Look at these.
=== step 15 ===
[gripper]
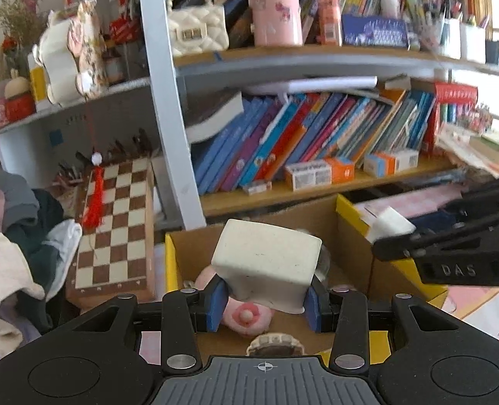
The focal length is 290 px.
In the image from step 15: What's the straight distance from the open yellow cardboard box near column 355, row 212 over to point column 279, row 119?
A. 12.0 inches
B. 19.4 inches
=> A. 12.0 inches
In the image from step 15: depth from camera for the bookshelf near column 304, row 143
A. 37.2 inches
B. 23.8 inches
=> B. 23.8 inches
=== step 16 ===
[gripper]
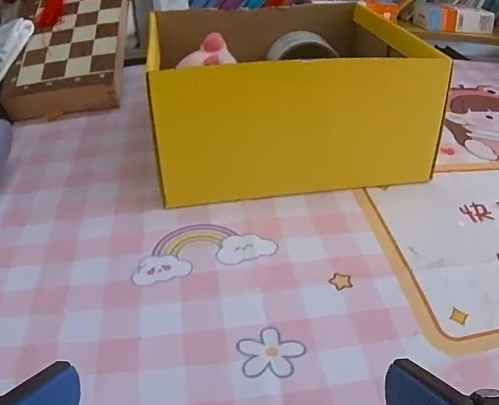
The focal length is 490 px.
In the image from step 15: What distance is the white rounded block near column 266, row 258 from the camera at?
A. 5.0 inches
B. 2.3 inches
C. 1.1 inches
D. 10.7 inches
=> A. 5.0 inches
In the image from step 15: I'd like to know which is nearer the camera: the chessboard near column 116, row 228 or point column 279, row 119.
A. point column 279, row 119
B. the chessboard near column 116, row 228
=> B. the chessboard near column 116, row 228
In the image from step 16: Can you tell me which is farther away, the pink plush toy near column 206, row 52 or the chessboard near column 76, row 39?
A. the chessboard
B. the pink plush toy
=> A. the chessboard
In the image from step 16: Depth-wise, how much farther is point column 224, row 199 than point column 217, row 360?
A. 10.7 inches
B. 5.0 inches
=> B. 5.0 inches
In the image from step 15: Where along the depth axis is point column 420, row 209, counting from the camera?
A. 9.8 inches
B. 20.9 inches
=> B. 20.9 inches
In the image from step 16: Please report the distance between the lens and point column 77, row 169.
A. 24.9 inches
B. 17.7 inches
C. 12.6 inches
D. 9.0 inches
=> B. 17.7 inches
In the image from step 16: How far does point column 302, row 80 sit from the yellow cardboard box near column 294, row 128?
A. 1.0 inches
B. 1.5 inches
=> B. 1.5 inches
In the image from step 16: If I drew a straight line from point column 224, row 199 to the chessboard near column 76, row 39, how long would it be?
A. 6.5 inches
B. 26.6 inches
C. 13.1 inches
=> C. 13.1 inches
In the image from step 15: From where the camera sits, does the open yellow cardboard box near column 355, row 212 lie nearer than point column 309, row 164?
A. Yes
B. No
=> A. Yes
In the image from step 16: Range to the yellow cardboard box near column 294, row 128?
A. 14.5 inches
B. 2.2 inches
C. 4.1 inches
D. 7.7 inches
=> A. 14.5 inches
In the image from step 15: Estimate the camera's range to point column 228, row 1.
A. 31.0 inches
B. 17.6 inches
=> B. 17.6 inches
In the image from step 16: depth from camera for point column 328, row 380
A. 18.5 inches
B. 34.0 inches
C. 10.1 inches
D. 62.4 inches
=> C. 10.1 inches
